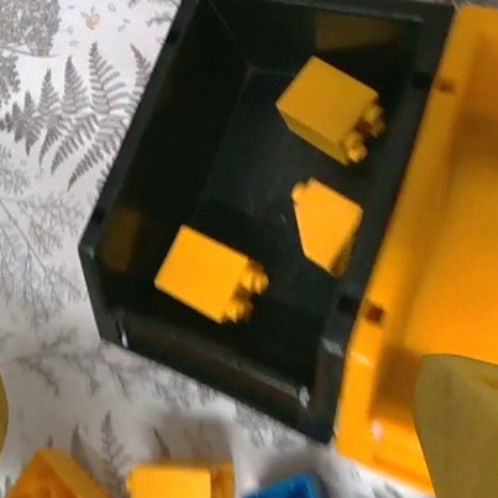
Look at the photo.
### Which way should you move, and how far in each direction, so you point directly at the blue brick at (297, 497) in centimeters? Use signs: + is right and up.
(4.0, -15.7)

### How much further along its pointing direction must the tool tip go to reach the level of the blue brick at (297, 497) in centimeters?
8.9

